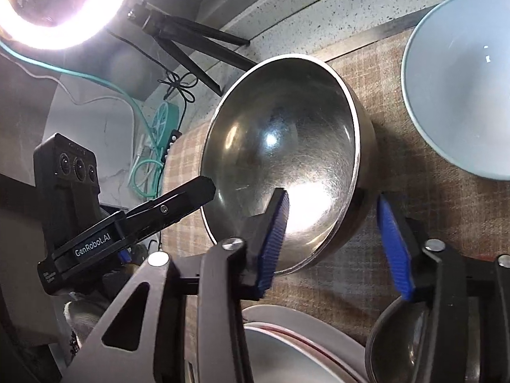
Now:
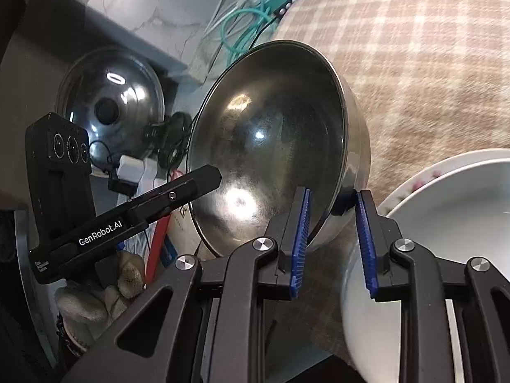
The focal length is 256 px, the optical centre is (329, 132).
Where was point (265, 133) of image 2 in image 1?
hidden
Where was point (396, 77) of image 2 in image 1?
hidden
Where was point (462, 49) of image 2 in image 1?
hidden
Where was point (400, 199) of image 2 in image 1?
hidden
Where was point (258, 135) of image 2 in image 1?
hidden
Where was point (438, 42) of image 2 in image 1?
hidden
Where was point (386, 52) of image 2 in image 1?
hidden
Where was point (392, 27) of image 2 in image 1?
hidden
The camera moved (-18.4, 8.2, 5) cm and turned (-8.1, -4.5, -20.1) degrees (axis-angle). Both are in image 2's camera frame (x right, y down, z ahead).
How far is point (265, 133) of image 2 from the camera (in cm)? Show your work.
Same point in image 1: hidden, so can't triangulate
Estimated depth: about 18.9 cm
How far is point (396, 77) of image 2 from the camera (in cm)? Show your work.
Same point in image 1: hidden, so can't triangulate
Estimated depth: about 22.7 cm
